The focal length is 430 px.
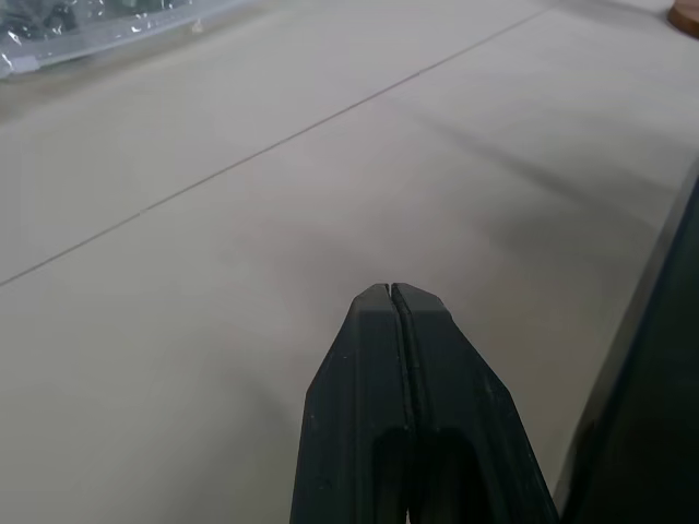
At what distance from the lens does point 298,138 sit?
0.241 meters

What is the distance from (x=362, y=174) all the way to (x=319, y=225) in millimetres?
45

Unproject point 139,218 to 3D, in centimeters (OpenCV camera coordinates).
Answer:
(-9.4, -1.9, 19.3)

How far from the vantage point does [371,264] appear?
0.175 m

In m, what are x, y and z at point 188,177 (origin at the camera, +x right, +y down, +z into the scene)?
(-0.079, -0.042, 0.214)

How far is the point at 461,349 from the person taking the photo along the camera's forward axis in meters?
0.069

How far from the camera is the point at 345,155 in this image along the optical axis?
9.10 inches

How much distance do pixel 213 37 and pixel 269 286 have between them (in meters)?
0.260

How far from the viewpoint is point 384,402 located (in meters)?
0.061

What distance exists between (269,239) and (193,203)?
0.045 meters

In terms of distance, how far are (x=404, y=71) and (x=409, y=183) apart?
0.138 meters

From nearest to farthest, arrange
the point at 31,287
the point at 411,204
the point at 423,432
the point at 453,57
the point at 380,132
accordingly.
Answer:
the point at 423,432 < the point at 31,287 < the point at 411,204 < the point at 380,132 < the point at 453,57

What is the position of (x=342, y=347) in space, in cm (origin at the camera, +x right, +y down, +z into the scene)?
(-0.1, 1.4, 7.1)

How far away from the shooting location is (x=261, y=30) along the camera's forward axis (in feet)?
1.145

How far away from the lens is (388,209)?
0.656 ft

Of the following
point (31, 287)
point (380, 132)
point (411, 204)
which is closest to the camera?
point (31, 287)

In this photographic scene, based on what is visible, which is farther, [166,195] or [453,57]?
[453,57]

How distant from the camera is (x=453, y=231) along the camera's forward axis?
191mm

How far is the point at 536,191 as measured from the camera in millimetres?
215

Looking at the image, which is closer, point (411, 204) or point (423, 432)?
point (423, 432)

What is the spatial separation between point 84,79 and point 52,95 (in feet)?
0.082

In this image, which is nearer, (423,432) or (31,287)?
(423,432)
